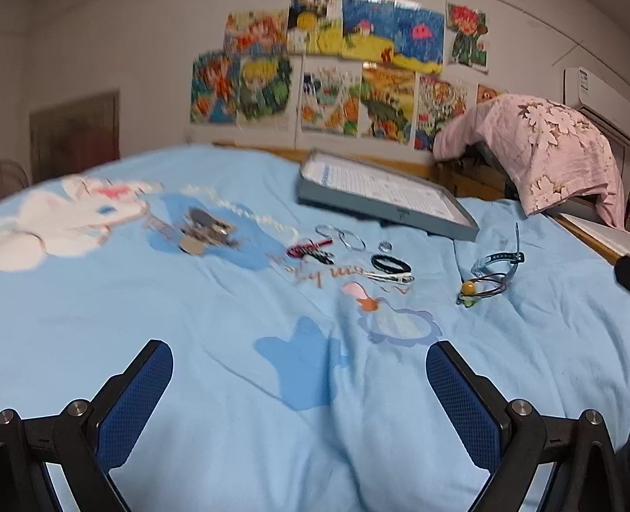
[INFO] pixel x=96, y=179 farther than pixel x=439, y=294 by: 10.9 centimetres
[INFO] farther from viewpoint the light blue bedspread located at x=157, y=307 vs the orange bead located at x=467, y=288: the orange bead
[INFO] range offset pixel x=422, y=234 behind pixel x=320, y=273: 17.5 centimetres
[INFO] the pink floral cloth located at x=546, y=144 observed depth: 57.7 centimetres
